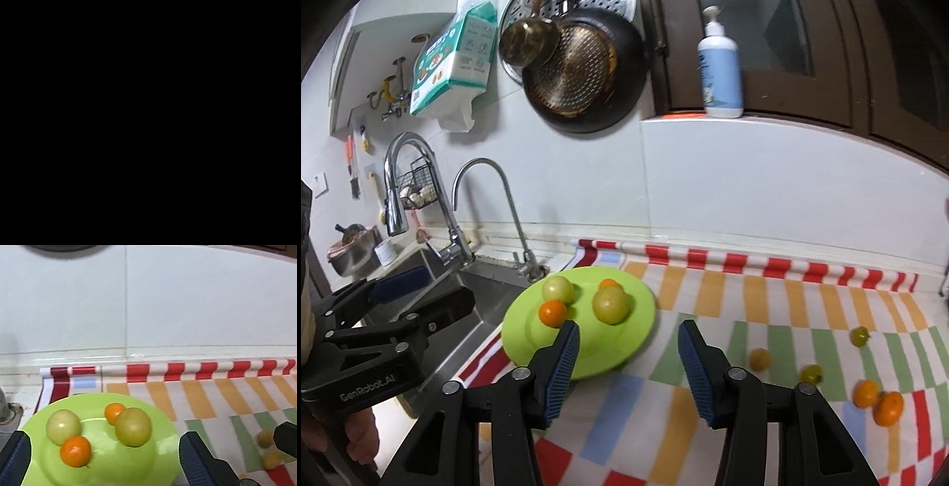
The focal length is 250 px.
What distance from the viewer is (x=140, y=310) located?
431 millimetres

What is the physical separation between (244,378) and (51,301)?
0.403 m

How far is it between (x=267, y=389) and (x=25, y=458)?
0.485 metres

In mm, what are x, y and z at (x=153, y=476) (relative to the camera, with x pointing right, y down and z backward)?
(9, 132, -283)

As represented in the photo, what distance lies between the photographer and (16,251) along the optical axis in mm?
337

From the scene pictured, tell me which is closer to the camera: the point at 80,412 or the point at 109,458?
the point at 109,458

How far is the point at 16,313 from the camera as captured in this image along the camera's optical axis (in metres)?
0.390

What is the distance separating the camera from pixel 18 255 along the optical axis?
1.120ft

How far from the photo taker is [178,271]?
406mm

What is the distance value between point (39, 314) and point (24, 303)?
0.033 m

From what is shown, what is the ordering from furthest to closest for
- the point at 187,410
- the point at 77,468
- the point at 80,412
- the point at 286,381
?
1. the point at 286,381
2. the point at 187,410
3. the point at 80,412
4. the point at 77,468

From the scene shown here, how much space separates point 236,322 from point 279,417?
195 mm

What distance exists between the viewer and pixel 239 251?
41.1cm

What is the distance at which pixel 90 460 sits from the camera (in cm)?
30.5

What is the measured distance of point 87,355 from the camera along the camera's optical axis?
455 millimetres

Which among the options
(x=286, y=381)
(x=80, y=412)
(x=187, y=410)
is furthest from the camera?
(x=286, y=381)

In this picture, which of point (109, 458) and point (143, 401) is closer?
point (109, 458)

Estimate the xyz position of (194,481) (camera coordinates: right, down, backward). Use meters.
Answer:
(0.021, 0.049, -0.099)

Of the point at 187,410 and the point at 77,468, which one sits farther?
the point at 187,410

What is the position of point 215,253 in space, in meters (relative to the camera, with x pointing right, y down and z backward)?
(0.122, -0.191, -0.400)

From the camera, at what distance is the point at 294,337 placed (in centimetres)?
52.1

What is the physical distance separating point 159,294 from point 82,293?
0.422ft

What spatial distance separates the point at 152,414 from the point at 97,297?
0.685 ft
